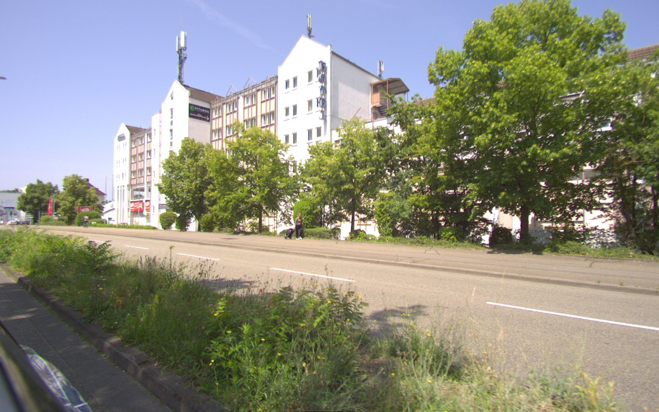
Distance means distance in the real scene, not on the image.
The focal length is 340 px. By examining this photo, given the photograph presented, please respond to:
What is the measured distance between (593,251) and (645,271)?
3385 mm

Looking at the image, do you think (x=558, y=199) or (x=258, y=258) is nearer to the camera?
(x=258, y=258)

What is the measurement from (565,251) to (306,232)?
13288mm

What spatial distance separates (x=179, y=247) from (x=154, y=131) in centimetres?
3967

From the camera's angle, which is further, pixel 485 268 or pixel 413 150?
pixel 413 150

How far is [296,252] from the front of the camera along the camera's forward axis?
47.8 feet

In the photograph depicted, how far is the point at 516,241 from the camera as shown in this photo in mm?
14825

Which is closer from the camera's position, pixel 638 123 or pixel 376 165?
pixel 638 123

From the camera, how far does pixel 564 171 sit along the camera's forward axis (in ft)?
40.5

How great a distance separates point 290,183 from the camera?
24.6m

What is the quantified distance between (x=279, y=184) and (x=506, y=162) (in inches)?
612

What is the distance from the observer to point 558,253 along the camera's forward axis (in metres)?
12.6

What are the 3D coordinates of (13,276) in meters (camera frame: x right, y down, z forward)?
(-6.94, 1.55, 7.63)

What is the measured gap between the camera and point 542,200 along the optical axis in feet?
42.2

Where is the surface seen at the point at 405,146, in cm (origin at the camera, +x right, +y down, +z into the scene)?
(443, -306, 1860)

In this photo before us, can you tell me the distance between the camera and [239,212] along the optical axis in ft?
88.6

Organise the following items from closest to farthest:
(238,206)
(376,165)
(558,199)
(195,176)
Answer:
(558,199), (376,165), (238,206), (195,176)

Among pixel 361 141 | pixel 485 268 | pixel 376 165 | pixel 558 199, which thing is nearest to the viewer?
pixel 485 268

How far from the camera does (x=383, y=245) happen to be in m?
17.0

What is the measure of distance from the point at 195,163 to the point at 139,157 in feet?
133

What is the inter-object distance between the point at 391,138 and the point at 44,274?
54.1 ft

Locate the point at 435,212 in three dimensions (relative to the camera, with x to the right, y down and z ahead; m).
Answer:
(5.19, 0.36, 16.00)

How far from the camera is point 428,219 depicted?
1698 cm
